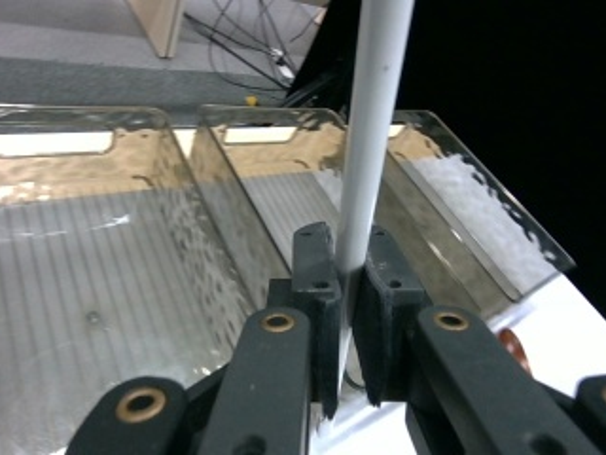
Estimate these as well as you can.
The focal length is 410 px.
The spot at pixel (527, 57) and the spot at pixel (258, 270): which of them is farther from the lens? spot at pixel (527, 57)
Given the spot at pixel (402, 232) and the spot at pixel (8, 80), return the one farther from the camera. spot at pixel (8, 80)
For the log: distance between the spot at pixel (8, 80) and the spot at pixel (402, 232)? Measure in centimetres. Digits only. 138.0
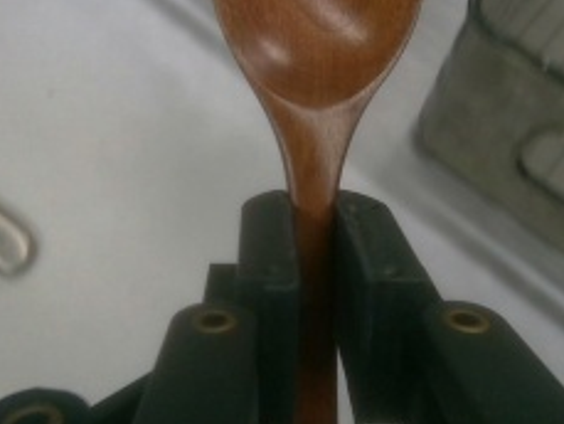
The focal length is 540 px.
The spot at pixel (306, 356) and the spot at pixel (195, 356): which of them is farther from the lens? spot at pixel (306, 356)
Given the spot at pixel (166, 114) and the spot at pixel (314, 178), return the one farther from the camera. spot at pixel (166, 114)
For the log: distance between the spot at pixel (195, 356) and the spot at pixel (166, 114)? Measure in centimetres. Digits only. 16.1
